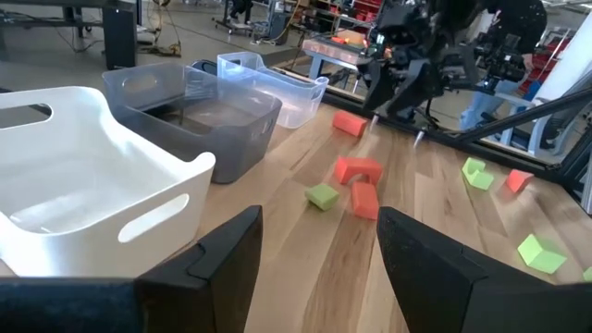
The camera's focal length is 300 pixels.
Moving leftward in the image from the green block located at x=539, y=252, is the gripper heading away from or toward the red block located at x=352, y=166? Toward
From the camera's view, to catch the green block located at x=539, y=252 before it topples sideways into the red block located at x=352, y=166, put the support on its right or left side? Left
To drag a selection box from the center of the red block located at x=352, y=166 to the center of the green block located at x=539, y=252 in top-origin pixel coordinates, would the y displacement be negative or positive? Positive
